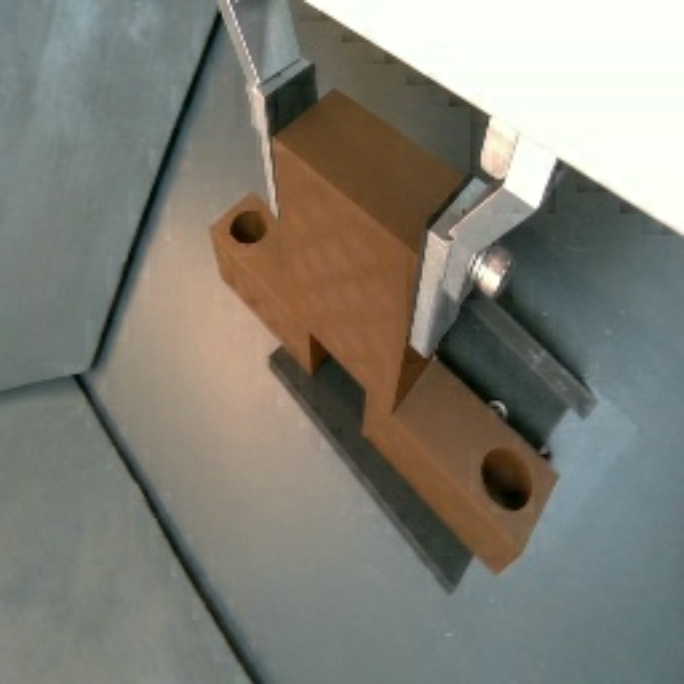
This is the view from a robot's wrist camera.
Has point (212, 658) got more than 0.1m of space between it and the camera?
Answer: yes
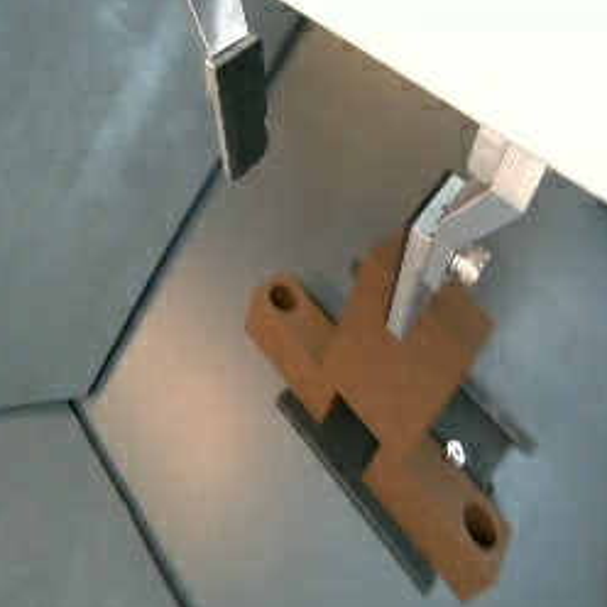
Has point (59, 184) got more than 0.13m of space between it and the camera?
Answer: yes
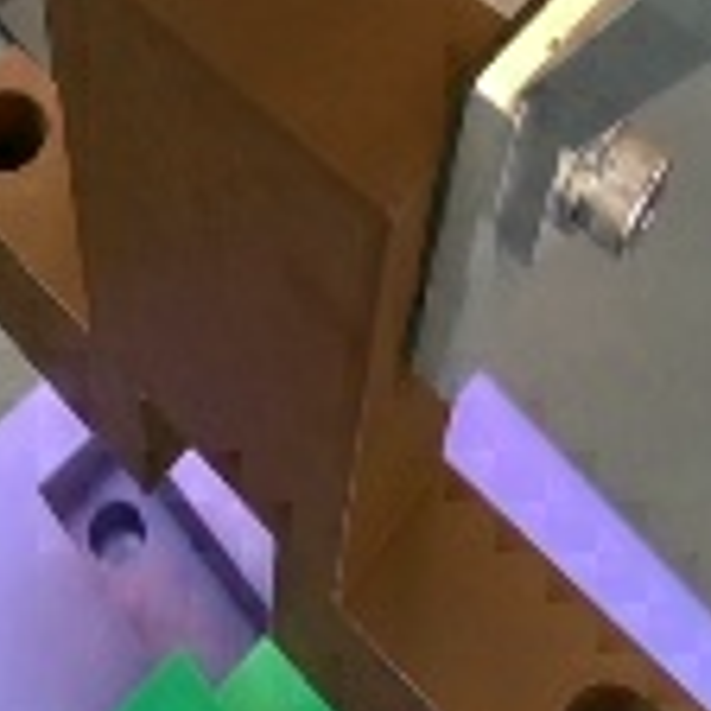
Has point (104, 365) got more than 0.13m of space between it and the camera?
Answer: yes
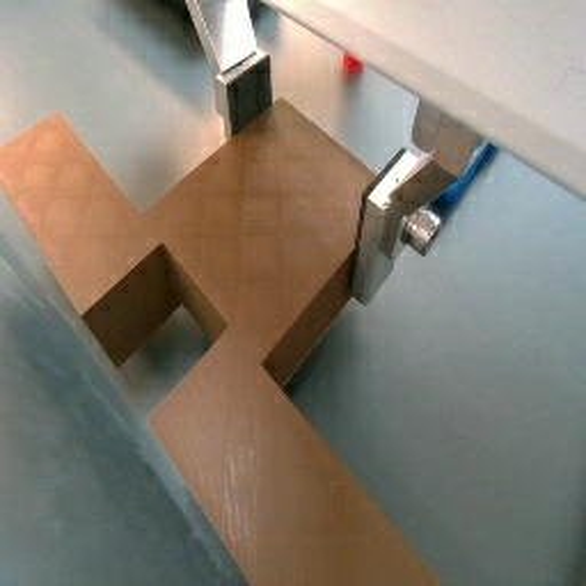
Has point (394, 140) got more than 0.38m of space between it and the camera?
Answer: no
